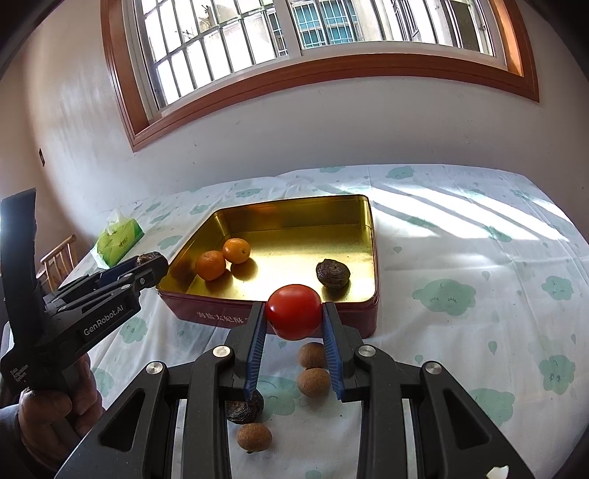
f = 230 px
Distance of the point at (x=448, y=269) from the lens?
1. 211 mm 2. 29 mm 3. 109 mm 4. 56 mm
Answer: 1.
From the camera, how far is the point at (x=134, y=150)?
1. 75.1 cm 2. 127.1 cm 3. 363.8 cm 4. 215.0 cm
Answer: 1.
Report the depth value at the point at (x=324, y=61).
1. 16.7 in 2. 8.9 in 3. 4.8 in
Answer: 1.
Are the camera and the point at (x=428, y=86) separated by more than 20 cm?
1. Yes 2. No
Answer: 1.
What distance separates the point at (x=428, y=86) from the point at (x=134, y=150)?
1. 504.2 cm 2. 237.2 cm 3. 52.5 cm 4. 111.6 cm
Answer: 4.
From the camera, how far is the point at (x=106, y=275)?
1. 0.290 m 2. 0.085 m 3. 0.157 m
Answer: 3.
